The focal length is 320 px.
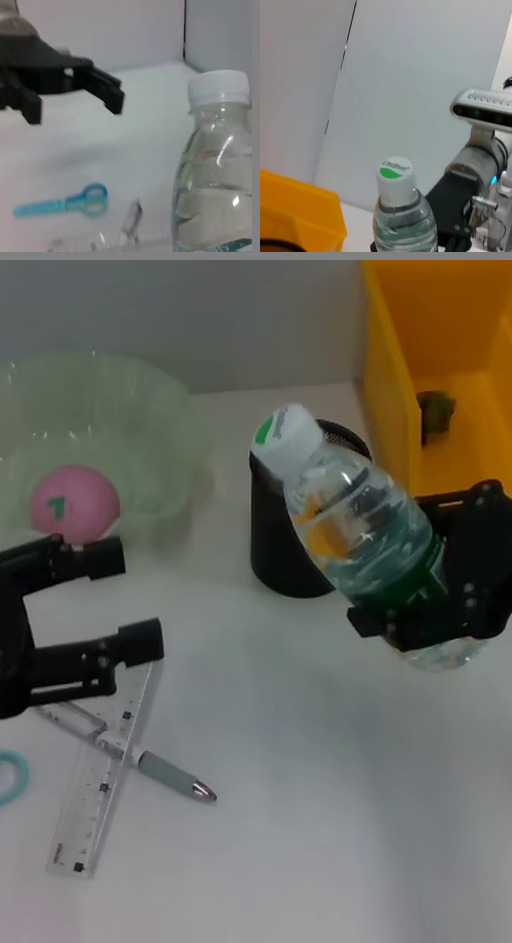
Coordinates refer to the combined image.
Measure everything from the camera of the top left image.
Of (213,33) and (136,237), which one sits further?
(213,33)

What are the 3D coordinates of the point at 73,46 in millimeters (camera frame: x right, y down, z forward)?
(-126, -192, 779)

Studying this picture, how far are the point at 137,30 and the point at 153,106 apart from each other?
0.829 ft

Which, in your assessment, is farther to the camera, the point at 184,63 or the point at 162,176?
the point at 184,63

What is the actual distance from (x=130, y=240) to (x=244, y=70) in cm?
44.5

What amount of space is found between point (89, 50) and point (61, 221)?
494 millimetres

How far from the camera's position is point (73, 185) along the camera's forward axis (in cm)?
46.8

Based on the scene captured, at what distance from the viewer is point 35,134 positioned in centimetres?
59.4

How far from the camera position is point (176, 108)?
2.132ft

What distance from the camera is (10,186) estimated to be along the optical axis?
18.73 inches

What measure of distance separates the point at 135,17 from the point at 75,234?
575 mm

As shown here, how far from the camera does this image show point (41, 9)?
71.9cm

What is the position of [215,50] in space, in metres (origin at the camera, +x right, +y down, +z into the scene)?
(0.210, -0.178, 0.737)

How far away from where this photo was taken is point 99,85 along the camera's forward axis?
387 millimetres

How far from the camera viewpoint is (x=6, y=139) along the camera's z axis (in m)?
0.587

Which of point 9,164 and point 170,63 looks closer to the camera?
point 9,164

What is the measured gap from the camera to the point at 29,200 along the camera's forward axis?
0.447 m

